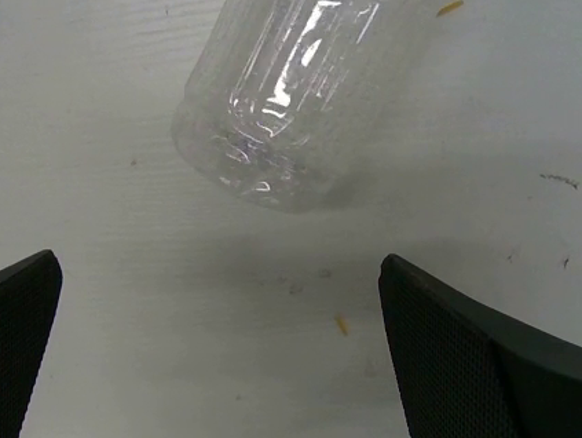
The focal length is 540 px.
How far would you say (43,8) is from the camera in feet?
0.690

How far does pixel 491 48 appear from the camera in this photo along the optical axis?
0.209 meters

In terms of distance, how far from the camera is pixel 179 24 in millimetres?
210

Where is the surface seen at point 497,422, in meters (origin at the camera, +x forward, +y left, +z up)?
(0.085, -0.031, -0.031)

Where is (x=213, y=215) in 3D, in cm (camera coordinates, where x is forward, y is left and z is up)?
(23.8, 3.4, 0.2)

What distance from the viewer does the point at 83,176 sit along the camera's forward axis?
0.235 m

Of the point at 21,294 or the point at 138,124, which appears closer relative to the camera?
the point at 21,294

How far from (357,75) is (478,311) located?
0.131 meters

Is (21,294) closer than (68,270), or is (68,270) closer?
(21,294)

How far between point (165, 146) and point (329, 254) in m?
0.086

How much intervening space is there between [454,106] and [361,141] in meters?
0.038

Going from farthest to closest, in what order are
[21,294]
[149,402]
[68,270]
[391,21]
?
1. [149,402]
2. [68,270]
3. [391,21]
4. [21,294]

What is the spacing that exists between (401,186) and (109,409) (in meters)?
0.189

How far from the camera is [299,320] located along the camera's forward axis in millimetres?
254

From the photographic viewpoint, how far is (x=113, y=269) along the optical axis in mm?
250

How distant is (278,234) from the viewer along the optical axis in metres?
0.239

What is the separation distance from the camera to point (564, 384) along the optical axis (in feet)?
0.224
